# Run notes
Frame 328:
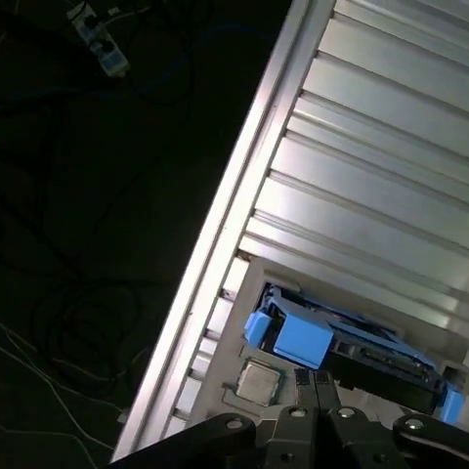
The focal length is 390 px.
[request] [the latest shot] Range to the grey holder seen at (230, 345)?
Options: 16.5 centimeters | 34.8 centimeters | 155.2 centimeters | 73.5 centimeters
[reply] 34.8 centimeters
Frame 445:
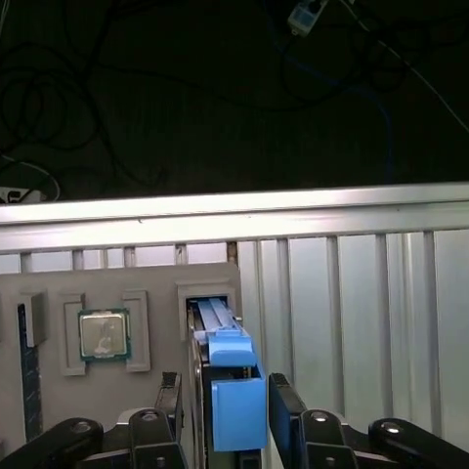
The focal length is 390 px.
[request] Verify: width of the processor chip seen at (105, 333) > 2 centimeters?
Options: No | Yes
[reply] Yes
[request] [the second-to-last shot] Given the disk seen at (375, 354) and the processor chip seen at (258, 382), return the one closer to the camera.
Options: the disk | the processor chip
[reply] the disk
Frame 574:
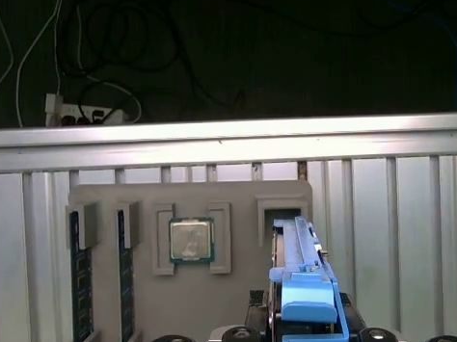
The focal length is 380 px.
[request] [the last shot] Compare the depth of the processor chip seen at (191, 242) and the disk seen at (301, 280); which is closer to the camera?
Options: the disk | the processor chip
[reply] the disk
